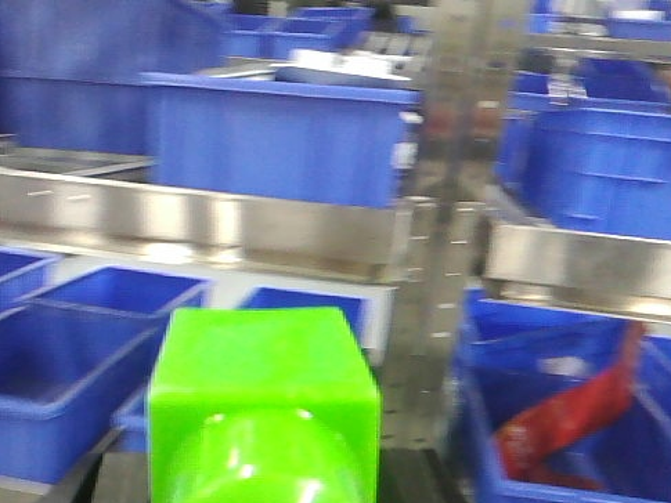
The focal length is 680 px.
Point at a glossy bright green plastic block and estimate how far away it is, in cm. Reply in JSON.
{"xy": [266, 401], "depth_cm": 9.4}
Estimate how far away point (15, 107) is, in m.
1.501
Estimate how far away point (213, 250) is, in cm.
96.7
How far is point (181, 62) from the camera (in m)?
1.503
